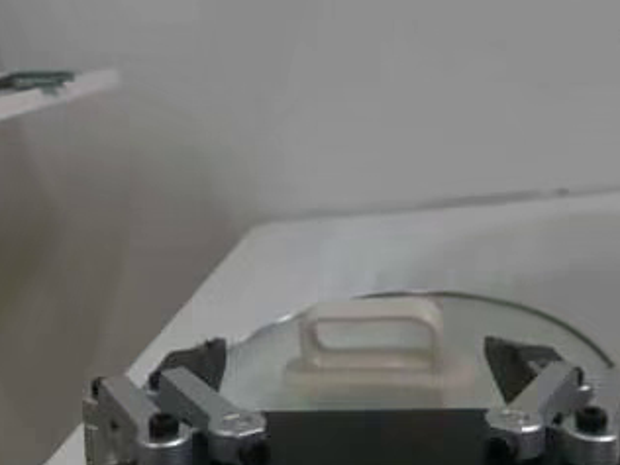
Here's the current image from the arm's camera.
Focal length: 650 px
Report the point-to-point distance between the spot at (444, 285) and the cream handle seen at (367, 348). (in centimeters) 16.2
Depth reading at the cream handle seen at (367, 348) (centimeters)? 38.9
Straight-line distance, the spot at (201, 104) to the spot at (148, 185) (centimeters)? 12.8
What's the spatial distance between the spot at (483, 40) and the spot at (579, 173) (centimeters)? 17.5
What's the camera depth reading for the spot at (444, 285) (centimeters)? 52.9
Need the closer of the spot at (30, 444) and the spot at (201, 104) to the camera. spot at (201, 104)
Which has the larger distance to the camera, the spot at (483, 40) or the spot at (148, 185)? spot at (148, 185)
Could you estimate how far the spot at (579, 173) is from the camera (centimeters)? 67.6
